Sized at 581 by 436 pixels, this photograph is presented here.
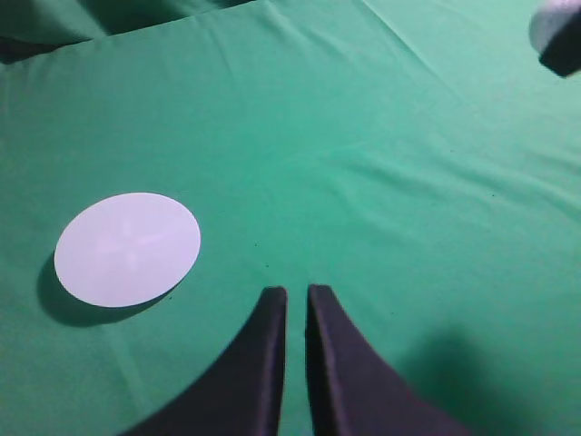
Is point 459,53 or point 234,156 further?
point 459,53

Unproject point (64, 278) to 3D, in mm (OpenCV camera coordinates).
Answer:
(-184, 61, 365)

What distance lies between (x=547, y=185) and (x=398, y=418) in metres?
0.399

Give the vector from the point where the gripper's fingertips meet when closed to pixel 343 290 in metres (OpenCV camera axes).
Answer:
(0.039, 0.037, 0.229)

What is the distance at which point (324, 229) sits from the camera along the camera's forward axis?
0.390 metres

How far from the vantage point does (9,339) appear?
13.72 inches

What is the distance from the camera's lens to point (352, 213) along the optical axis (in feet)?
1.306

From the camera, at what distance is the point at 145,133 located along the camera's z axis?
1.637 feet

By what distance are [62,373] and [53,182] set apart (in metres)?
0.212

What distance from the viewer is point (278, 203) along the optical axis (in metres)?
0.413

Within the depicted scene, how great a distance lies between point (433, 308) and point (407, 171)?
14.2cm

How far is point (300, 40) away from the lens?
0.600m

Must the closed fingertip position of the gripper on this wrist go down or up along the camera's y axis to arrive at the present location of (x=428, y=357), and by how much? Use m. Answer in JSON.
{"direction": "down", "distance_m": 0.075}

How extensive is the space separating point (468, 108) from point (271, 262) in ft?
0.901

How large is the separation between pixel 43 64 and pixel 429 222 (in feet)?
1.823

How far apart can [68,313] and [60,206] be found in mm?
125

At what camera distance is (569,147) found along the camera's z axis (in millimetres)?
427

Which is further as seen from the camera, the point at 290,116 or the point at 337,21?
the point at 337,21

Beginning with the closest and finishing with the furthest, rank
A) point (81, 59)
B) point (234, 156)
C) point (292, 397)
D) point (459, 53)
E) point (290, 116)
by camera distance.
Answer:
point (292, 397) < point (234, 156) < point (290, 116) < point (459, 53) < point (81, 59)

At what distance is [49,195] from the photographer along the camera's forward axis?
448 mm

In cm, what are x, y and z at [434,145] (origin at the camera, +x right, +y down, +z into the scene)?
(14.3, -5.7, 44.5)

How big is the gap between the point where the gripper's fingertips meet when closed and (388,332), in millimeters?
224

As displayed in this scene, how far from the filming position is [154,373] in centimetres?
32.0

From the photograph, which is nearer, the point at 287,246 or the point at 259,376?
the point at 259,376

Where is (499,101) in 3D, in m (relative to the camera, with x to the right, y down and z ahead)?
(0.223, -0.108, 0.481)

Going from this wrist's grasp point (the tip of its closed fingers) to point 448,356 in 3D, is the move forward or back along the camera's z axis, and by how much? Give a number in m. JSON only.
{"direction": "forward", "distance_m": 0.189}

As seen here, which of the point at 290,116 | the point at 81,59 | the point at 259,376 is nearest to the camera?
the point at 259,376
